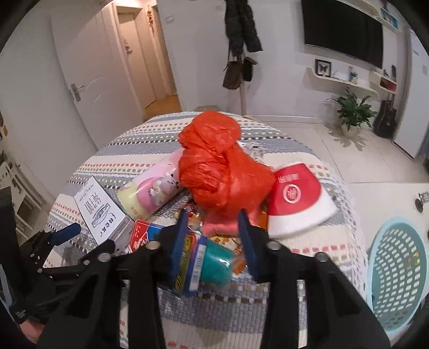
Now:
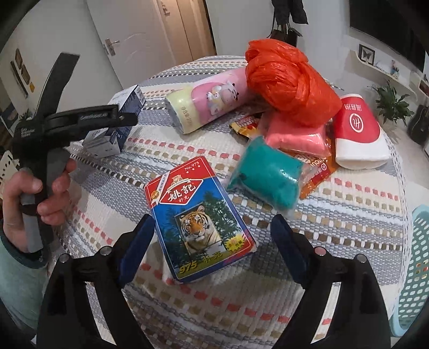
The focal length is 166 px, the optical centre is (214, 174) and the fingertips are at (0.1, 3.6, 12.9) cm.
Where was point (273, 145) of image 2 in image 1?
[208, 234]
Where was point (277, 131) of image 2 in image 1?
[211, 222]
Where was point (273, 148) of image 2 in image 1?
[208, 237]
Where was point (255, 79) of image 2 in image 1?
[183, 183]
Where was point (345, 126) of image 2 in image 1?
[279, 201]
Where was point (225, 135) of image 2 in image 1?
[172, 221]
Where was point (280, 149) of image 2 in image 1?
[215, 234]
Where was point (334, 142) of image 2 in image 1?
[267, 218]
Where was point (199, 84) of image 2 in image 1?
[142, 181]
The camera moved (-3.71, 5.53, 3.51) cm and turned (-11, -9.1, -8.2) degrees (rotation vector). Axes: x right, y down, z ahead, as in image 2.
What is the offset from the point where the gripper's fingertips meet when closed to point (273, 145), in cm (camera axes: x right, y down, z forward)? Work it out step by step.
In image 1: (208, 234)
Lens distortion: too large to triangulate
Estimated depth ≈ 13.9 cm
Right of the camera ≈ 5.2 cm
Down from the camera ≈ -2.6 cm
From the fingertips = (right, down, depth) − fingertips = (5.2, -2.6, 13.9) − (0.1, 3.6, 12.9) = (5.1, -6.2, 1.0) cm
If I closed now, would that point be between the fingertips? no
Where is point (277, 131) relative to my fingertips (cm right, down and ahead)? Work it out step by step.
In image 1: (211, 222)
Lens distortion: too large to triangulate
Estimated depth ≈ 13.6 cm
Right of the camera ≈ 5.6 cm
Down from the camera ≈ -3.8 cm
From the fingertips = (right, down, depth) − fingertips = (5.6, -3.8, 13.6) − (0.1, 3.6, 12.9) = (5.5, -7.4, 0.7) cm
If I closed now, would that point be between the fingertips? no
